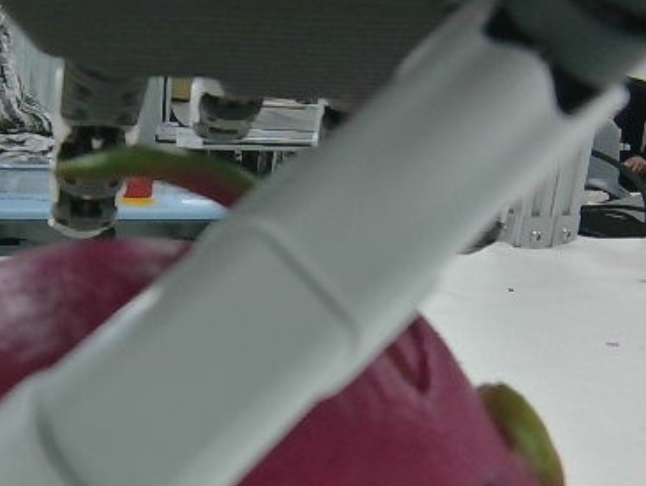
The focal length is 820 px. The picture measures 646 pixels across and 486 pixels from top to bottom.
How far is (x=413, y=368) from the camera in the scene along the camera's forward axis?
0.382 feet

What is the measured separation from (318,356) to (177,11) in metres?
0.043

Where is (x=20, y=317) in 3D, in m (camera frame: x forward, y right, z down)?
(0.106, -0.040, 0.010)

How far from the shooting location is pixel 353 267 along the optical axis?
68mm

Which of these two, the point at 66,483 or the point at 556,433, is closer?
the point at 66,483

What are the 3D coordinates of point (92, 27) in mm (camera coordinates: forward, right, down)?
(91, -26, -24)

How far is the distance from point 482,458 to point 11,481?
0.238ft

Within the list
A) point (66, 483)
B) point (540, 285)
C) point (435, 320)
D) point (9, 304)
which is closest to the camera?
point (66, 483)

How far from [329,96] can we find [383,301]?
46 millimetres

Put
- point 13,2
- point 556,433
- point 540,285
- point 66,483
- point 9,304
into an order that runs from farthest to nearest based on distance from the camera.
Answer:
point 540,285, point 556,433, point 9,304, point 13,2, point 66,483

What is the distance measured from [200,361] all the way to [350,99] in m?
0.053

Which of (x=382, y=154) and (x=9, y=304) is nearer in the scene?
(x=382, y=154)

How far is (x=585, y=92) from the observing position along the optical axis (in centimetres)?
7.7

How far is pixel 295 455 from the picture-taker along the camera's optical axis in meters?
0.105

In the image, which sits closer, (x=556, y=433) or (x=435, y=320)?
(x=556, y=433)

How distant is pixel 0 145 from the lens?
1.031 meters

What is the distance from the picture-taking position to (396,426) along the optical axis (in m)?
0.110

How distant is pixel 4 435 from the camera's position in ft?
0.215

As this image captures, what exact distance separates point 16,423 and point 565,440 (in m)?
0.285

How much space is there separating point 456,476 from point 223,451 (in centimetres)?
5.5

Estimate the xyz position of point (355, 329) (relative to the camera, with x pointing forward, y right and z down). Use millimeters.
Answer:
(69, 3, 7)

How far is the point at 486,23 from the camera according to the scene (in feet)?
0.252

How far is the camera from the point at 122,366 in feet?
0.216
